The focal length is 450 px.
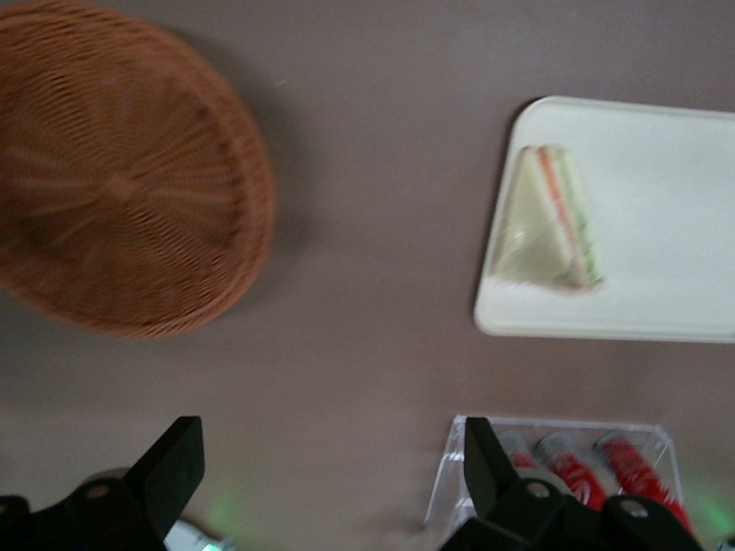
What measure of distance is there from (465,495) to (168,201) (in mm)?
555

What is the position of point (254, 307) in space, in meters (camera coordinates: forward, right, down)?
(0.506, -0.132, 0.029)

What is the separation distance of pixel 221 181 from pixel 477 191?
0.845 feet

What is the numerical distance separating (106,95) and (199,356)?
29.1 centimetres

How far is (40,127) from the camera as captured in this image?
0.399 m

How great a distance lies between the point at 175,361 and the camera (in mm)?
532

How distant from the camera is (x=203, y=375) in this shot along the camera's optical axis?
21.43 inches

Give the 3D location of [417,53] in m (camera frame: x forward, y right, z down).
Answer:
(0.404, 0.043, -0.208)

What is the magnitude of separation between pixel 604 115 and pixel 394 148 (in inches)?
8.30

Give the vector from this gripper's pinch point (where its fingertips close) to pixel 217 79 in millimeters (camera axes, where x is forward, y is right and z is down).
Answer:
(192, -111, -214)

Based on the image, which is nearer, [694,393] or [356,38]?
[356,38]

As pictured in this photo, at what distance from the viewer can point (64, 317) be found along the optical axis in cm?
44.2

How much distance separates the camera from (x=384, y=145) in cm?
43.7

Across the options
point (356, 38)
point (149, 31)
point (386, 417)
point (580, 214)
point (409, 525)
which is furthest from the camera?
point (409, 525)

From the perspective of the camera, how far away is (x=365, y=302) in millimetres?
514

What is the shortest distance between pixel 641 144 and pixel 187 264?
483 mm

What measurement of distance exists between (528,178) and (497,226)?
5.8cm

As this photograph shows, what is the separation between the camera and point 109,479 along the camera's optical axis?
0.366 feet

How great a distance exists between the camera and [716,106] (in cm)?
44.2

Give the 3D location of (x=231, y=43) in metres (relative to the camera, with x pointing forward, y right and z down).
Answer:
(0.388, -0.122, -0.209)

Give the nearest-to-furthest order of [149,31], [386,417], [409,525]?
[149,31] < [386,417] < [409,525]

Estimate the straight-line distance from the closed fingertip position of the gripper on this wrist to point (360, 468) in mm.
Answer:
518

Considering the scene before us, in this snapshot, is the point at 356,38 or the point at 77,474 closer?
the point at 356,38

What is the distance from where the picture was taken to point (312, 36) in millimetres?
391

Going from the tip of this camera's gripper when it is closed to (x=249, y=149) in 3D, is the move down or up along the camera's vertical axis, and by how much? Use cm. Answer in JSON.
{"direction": "up", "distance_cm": 16.4}

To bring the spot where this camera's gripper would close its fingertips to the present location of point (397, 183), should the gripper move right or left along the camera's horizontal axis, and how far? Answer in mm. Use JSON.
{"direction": "right", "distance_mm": 40}

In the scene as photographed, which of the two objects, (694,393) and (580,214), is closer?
(580,214)
